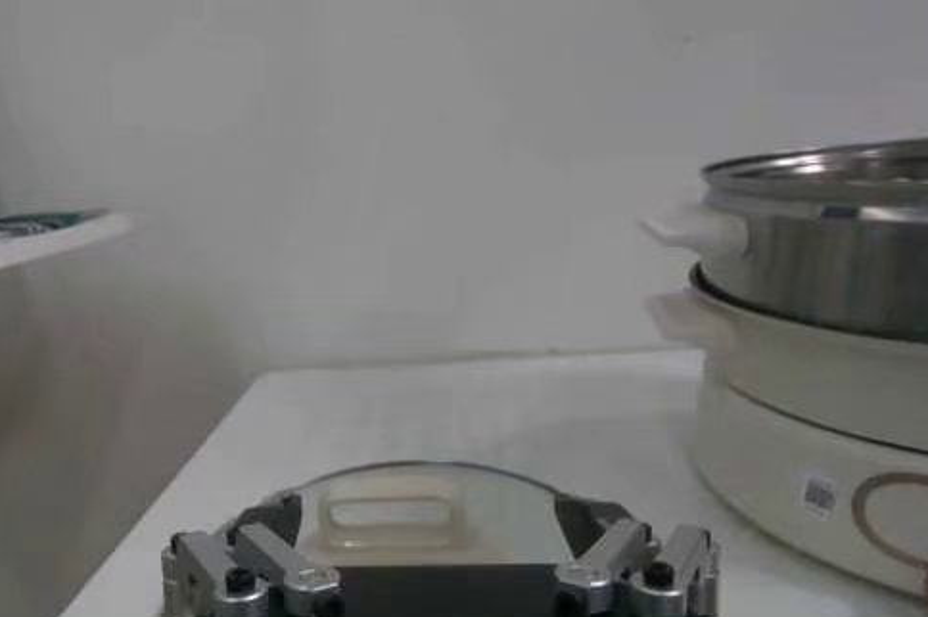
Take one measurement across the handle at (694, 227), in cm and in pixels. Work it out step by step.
Physical size ≈ 5.7 cm
Edges: (658, 216), (746, 244)
Size in pixels = √((746 − 658)² + (244 − 216)²) = 92 px
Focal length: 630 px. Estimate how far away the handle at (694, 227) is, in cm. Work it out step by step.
Distance from the camera = focal length × physical size ÷ size in pixels = 630 × 5.7 ÷ 92 = 39.0 cm
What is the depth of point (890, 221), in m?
0.284
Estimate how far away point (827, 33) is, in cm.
60.4
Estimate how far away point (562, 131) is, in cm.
66.3
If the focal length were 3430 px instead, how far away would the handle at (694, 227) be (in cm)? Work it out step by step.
Distance from the camera = focal length × physical size ÷ size in pixels = 3430 × 5.7 ÷ 92 = 212.5 cm
